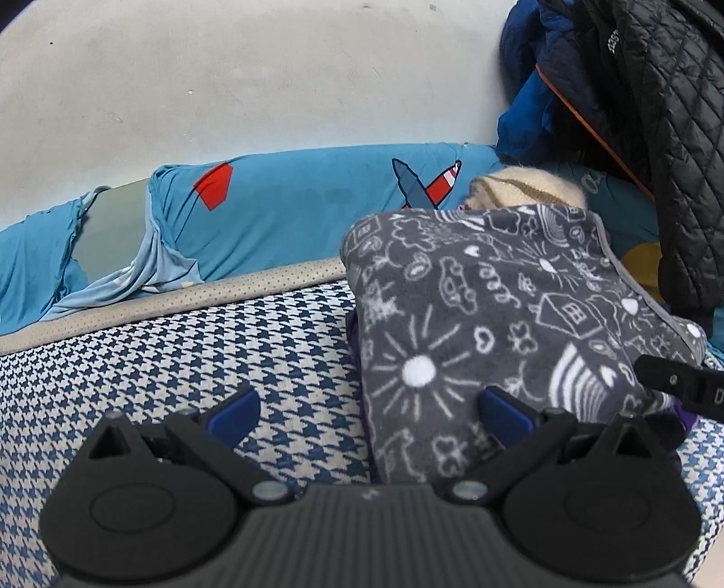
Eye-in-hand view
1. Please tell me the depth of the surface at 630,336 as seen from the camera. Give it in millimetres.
179
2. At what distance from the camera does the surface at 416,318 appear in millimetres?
176
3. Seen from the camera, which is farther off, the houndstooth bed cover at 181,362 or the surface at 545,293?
houndstooth bed cover at 181,362
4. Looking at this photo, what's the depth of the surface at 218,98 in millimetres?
402
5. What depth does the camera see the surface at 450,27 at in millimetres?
447
